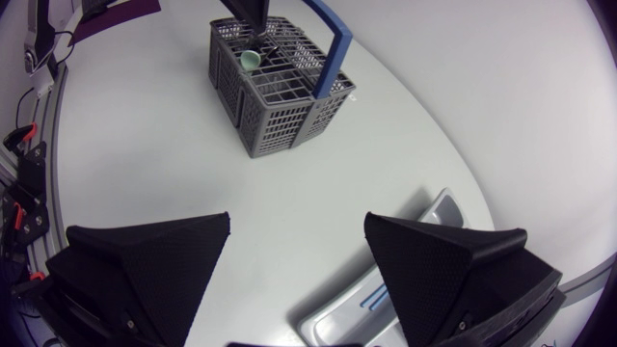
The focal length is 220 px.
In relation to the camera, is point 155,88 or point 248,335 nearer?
point 248,335

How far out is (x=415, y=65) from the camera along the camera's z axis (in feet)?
1.859

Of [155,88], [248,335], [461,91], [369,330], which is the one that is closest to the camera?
[248,335]

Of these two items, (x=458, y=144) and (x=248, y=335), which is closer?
(x=248, y=335)

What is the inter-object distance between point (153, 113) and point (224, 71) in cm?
14.5

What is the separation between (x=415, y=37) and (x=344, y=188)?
53.3 cm

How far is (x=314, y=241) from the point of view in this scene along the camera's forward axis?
0.956ft

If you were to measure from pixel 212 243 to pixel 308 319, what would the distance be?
197mm

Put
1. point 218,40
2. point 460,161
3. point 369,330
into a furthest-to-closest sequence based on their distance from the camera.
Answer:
point 460,161 → point 218,40 → point 369,330

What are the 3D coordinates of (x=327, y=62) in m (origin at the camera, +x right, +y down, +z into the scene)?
(0.030, -0.107, 0.216)

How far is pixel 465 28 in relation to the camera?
380 mm

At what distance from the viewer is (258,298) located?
23.1 cm

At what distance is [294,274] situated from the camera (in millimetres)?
260

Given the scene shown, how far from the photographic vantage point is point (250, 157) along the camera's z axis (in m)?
0.323

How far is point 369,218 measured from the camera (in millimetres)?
97

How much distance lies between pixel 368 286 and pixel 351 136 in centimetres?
27.1

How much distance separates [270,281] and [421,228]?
0.238m

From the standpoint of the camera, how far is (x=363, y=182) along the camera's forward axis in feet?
1.207

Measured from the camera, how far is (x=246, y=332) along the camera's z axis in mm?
203

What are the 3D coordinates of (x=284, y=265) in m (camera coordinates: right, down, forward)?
(-0.019, 0.134, 0.263)

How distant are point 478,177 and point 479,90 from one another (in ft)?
0.903

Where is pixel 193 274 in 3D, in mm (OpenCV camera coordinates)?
(-38, 40, 65)

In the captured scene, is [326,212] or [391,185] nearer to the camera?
[326,212]
